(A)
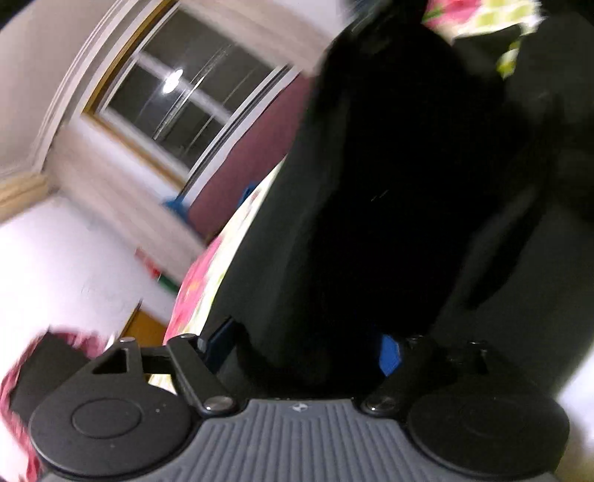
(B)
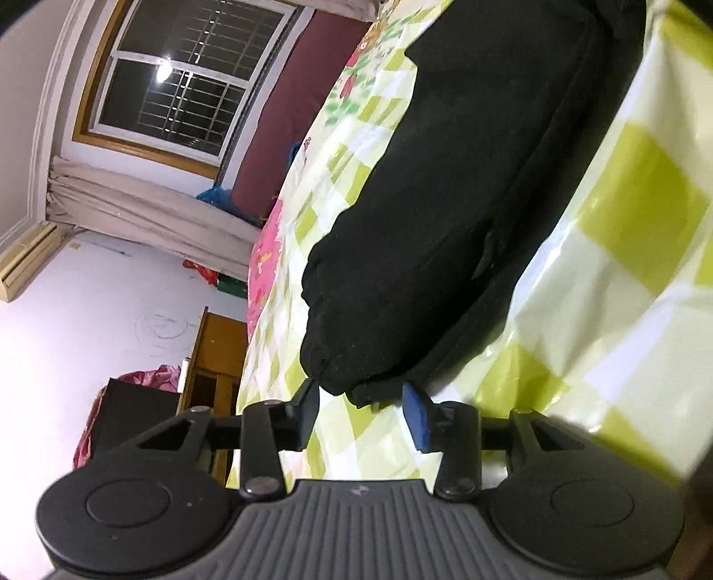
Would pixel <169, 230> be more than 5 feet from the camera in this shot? yes
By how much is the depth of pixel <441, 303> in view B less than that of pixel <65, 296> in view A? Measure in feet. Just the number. 4.1
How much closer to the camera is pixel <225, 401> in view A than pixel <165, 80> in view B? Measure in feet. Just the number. 5.5
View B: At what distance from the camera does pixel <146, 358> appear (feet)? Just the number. 5.4
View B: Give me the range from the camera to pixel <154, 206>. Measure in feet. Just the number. 6.7
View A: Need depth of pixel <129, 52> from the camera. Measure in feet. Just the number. 5.4
